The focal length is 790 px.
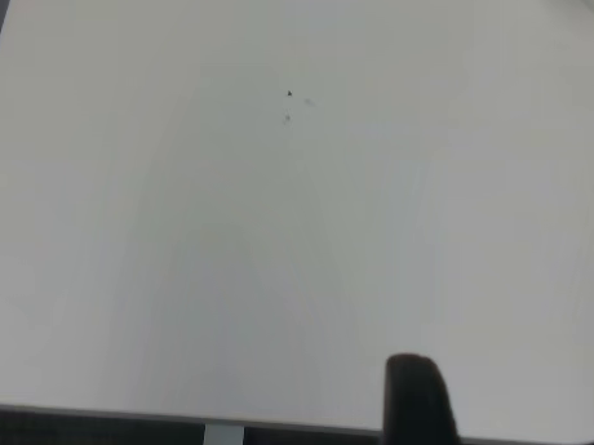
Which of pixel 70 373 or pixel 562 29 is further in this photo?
pixel 562 29

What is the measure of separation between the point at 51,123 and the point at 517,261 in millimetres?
326

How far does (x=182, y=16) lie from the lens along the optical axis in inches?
23.34

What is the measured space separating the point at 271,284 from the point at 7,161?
200mm

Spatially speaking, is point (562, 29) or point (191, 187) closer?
point (191, 187)

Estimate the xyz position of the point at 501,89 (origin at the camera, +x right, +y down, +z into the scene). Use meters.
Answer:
(0.145, -0.094, 0.565)

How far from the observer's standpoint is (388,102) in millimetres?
559

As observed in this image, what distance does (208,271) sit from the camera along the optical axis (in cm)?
49.8

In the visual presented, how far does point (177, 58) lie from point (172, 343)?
0.217 metres

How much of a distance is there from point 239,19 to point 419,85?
143 mm

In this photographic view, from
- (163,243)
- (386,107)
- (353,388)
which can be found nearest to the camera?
(353,388)

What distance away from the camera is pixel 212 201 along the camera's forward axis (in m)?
0.521

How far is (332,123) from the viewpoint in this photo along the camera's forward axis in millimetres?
550

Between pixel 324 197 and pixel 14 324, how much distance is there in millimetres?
209

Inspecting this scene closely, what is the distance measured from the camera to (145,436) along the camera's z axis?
1242 millimetres

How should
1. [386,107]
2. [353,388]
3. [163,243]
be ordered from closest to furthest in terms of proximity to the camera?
[353,388] → [163,243] → [386,107]

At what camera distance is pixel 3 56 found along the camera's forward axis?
1.881 ft

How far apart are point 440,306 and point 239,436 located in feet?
2.534

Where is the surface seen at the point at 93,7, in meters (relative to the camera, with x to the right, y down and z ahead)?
(-0.152, -0.161, 0.596)

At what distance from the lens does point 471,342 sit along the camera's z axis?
1.569 ft

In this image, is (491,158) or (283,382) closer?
(283,382)

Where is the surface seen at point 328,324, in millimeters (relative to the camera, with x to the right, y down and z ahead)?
(19, 63, 482)

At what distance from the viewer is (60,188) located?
1.721ft
